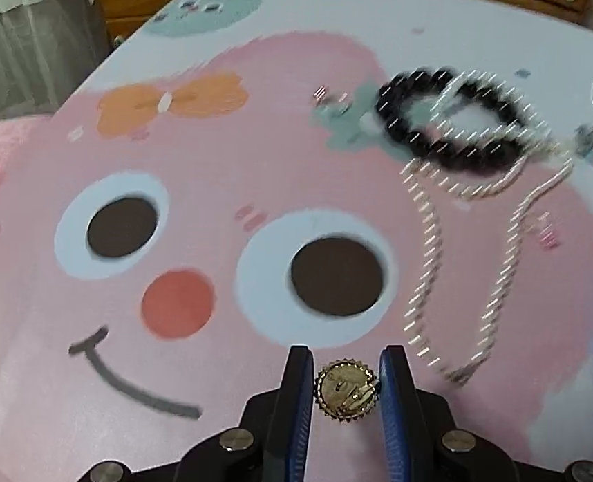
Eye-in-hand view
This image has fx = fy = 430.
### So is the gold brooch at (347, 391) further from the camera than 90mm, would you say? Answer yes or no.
yes

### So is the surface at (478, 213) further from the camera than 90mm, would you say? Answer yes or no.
yes

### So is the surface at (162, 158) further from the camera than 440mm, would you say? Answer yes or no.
no

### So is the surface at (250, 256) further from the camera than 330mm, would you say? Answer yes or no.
no

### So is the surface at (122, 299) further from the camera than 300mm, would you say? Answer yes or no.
no

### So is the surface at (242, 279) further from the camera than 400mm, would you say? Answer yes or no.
no

